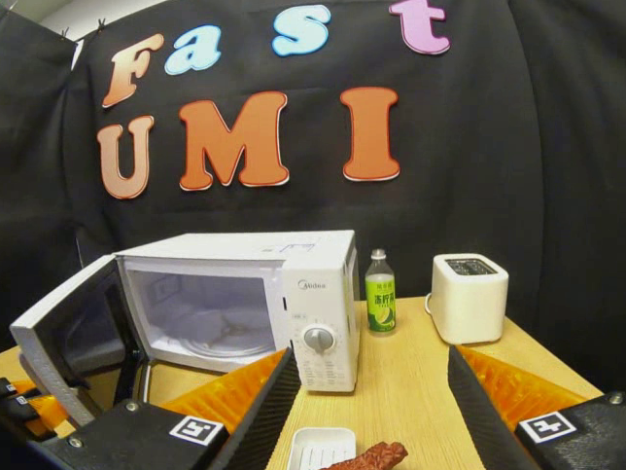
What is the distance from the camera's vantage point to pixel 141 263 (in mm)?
455

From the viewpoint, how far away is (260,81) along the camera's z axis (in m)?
0.802

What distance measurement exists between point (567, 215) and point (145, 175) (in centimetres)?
127.8

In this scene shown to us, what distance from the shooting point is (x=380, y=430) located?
0.320 meters

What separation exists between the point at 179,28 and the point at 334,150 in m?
0.786

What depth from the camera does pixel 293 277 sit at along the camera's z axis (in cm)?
38.3

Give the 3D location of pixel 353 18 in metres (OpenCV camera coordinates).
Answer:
(0.086, -0.756, 0.727)

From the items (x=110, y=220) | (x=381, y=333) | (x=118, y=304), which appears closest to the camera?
(x=118, y=304)

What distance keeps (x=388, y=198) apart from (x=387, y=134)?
199mm

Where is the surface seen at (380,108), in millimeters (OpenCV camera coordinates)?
(176, -396, 773)

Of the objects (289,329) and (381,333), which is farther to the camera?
(381,333)

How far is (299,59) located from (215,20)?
1.272 feet

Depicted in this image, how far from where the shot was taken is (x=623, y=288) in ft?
1.471

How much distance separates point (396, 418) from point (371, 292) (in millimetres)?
304

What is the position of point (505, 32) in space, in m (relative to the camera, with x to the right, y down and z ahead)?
(0.588, -0.747, 0.642)

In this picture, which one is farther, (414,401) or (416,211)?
(416,211)

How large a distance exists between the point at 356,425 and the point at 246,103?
899 mm

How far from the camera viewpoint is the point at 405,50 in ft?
2.378

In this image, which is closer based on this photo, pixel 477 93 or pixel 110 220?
pixel 477 93

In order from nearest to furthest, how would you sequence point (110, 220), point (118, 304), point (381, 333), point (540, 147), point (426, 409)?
point (426, 409) → point (118, 304) → point (381, 333) → point (540, 147) → point (110, 220)

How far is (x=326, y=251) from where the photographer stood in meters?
0.450

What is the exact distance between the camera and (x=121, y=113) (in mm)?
857

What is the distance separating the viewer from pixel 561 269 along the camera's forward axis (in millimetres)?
659
